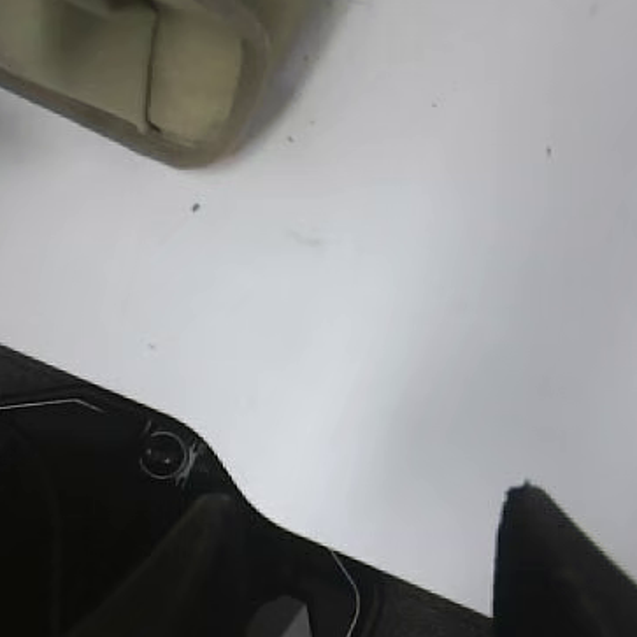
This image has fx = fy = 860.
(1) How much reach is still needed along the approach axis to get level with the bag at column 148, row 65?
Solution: 9.4 in
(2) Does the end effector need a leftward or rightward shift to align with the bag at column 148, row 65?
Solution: left
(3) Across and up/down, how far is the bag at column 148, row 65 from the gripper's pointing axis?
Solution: 3.0 in to the left, 1.9 in up
